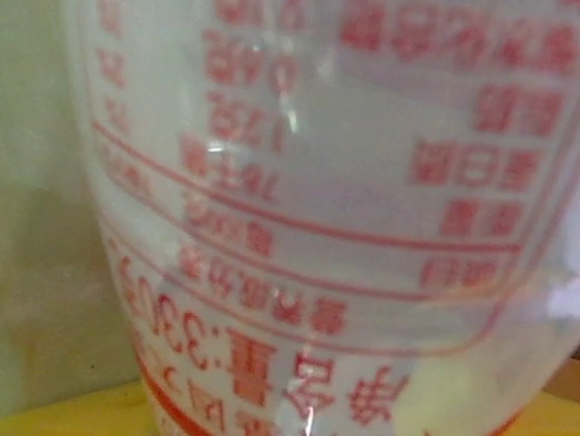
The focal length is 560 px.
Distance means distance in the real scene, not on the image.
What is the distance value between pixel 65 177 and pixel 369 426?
0.141 ft

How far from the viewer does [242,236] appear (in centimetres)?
4.9

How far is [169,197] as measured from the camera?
51 millimetres

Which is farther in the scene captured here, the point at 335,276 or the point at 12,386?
the point at 12,386

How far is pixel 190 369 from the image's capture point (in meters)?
0.057

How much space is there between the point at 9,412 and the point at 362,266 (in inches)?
2.12

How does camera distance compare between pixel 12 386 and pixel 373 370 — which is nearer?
pixel 373 370

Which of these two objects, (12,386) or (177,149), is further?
(12,386)

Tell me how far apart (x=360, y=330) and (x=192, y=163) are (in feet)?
0.070

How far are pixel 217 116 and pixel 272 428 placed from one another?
0.102 feet

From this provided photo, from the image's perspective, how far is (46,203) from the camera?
0.065 m

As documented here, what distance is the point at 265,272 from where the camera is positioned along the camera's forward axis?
50mm

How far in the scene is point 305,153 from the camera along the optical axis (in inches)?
1.83

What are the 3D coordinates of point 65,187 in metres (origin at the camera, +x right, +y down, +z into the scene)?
(-0.026, -0.004, 0.066)

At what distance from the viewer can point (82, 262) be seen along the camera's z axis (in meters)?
0.071

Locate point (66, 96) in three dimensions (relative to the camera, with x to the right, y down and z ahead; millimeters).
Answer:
(-24, -13, 61)

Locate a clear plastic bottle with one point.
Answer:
[365, 130]

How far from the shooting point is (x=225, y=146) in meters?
0.047
